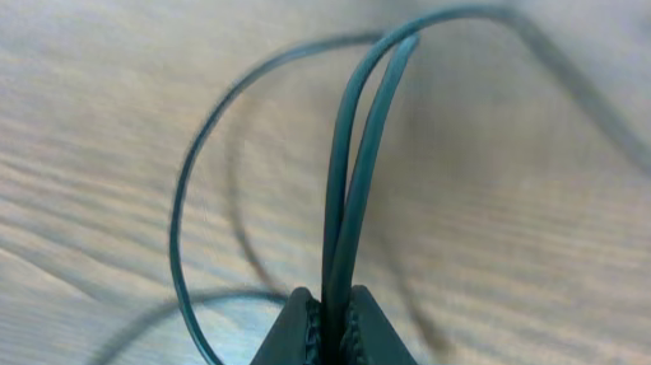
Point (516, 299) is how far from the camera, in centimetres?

23.7 centimetres

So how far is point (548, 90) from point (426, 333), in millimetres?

175 millimetres

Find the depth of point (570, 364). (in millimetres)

228 millimetres

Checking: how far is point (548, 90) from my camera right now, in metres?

0.268 metres

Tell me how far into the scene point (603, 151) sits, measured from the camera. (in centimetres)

25.8 centimetres

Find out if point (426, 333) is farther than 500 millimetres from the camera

nope

